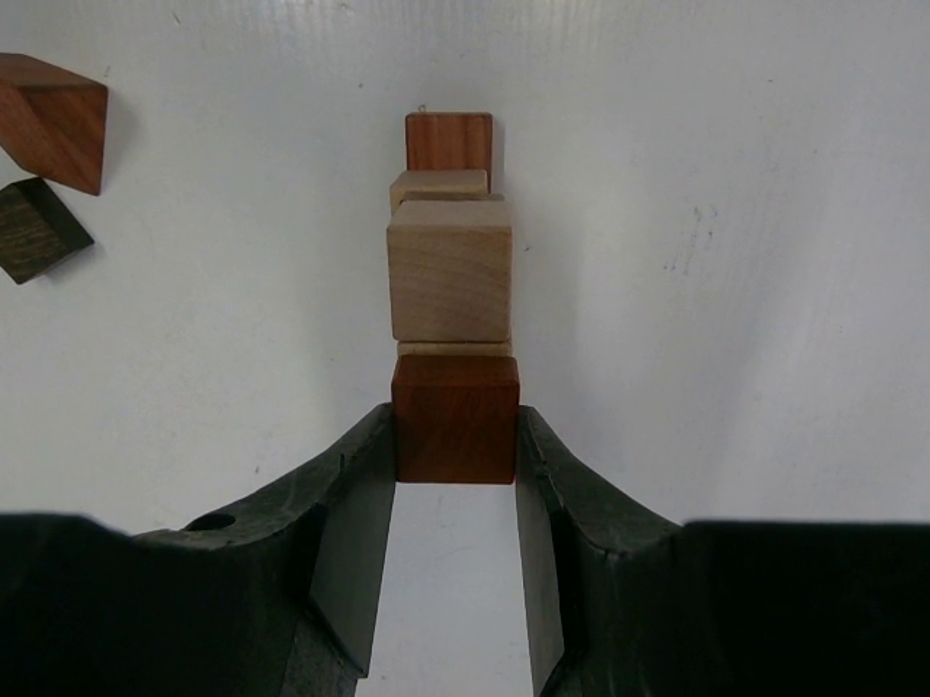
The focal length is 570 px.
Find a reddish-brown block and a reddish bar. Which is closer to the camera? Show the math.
Reddish-brown block: at (455, 418), depth: about 13.8 cm
Reddish bar: at (449, 143), depth: about 19.6 cm
Comparison: 13.8 < 19.6
Answer: reddish-brown block
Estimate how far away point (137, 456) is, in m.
0.275
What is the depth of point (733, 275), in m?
0.228
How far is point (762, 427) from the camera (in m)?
0.259
